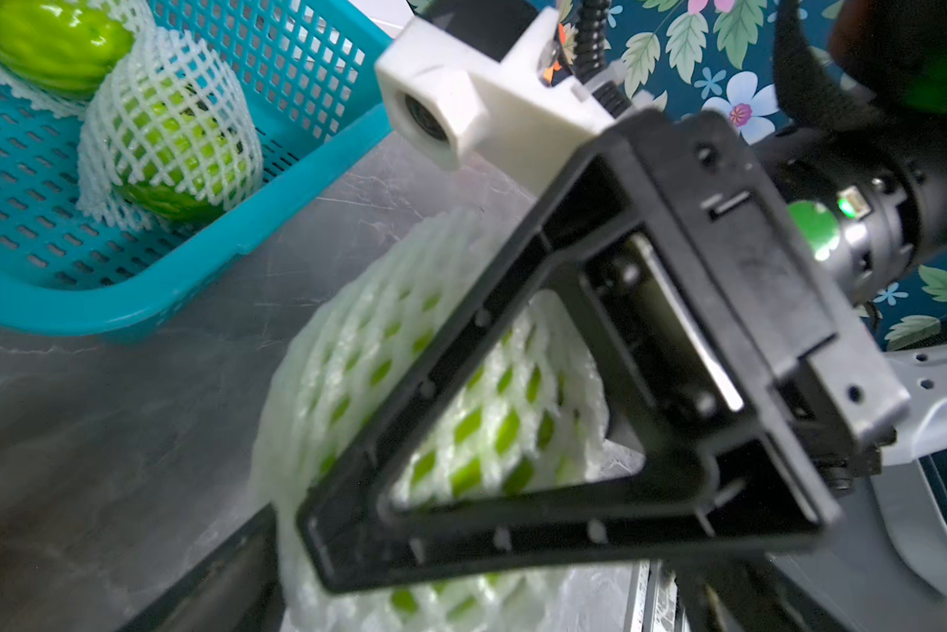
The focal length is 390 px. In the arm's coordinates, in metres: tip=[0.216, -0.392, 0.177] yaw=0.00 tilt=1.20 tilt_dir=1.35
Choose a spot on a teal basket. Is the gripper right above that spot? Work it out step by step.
Teal basket: pixel (52, 273)
Where the gripper would land: (494, 517)
Offset right in the picture ~ -0.178 m
Offset up in the picture ~ 0.117 m
Picture right, in the arm's axes = (cos(yaw), sin(yaw)) = (cos(0.00), sin(0.00)) = (1.000, 0.000)
Picture up, in the arm's axes = (-sin(yaw), cos(yaw)) = (0.000, 1.000)
Move = offset right * picture right + offset up * picture up = -0.178 * (1.000, 0.000) + 0.117 * (0.000, 1.000) = (-0.178, 0.117) m
Target = tip + move = (0.216, -0.392) + (-0.178, 0.117) = (0.038, -0.275) m
Distance to move = sqrt((-0.178)**2 + 0.117**2) = 0.213 m
Lined up (within 0.02 m)? 0.213 >= 0.02, so no
